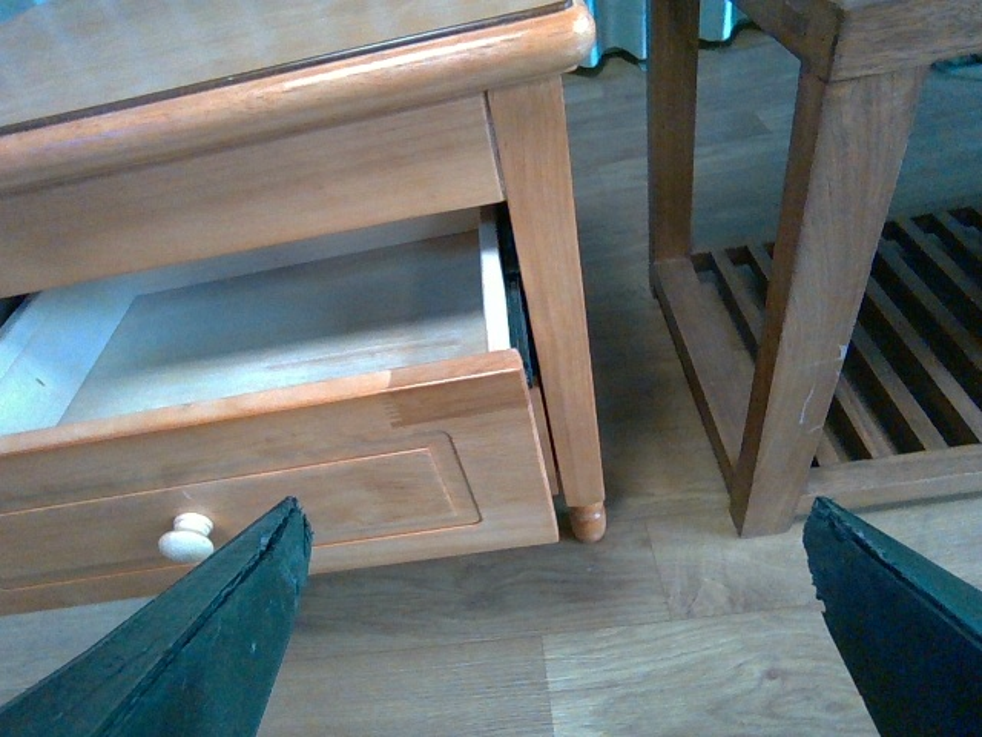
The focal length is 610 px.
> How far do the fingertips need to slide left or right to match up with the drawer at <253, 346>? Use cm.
left: 19.5
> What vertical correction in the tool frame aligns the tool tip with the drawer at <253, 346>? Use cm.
down: 14.7
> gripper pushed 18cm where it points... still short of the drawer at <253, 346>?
Yes.
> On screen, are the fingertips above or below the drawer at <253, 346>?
Below.
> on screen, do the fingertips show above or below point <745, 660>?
Above.
